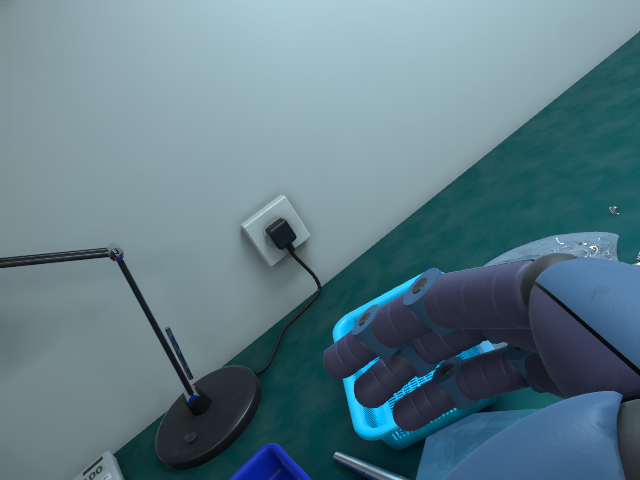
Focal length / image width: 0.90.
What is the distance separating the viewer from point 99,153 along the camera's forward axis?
80.7 centimetres

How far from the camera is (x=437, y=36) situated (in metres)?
0.98

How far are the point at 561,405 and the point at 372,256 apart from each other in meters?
0.87

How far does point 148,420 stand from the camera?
92.3cm

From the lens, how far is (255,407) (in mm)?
784

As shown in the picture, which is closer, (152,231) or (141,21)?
(141,21)

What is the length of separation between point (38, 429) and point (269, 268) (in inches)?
16.39

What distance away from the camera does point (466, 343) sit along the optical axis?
20.1 centimetres

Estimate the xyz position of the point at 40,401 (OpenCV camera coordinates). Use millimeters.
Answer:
(-408, 236, 848)

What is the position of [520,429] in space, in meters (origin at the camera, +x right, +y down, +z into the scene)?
(0.030, 0.028, 0.086)

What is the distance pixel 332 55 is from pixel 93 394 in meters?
0.64

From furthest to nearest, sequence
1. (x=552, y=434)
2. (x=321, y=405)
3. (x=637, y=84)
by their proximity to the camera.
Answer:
1. (x=637, y=84)
2. (x=321, y=405)
3. (x=552, y=434)

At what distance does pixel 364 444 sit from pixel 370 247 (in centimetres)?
44.1

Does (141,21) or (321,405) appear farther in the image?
(141,21)

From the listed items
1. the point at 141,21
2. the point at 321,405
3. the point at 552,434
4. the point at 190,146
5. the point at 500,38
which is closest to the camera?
the point at 552,434

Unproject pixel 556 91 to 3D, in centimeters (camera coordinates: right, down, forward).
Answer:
(45.5, -28.6, 111.6)

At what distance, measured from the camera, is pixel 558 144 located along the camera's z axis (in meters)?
0.94

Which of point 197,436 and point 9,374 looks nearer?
point 197,436

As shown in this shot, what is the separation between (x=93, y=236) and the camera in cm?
82.8

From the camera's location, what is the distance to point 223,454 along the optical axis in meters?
0.75

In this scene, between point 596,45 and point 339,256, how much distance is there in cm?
66.3

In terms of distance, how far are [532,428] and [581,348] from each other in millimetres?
22

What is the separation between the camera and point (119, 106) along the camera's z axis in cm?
80.4
